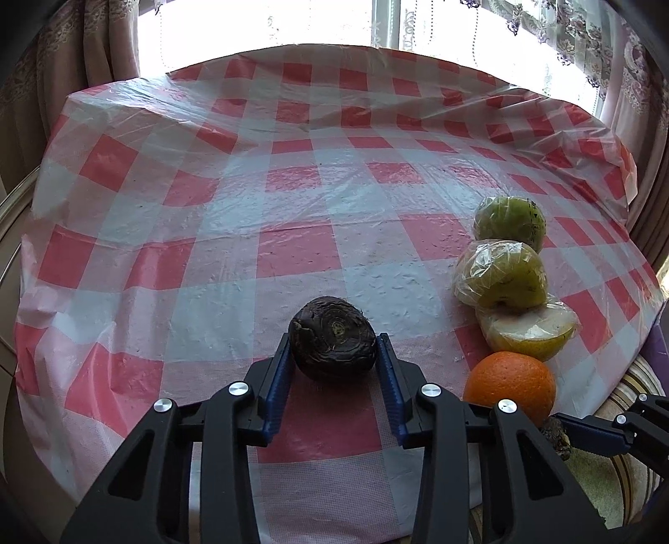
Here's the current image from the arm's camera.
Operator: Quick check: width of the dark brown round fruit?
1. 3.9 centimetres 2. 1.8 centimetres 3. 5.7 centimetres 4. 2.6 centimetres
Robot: 1.
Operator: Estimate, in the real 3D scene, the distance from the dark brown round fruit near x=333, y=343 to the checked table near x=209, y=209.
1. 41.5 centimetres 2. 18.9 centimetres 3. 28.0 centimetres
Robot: 2.
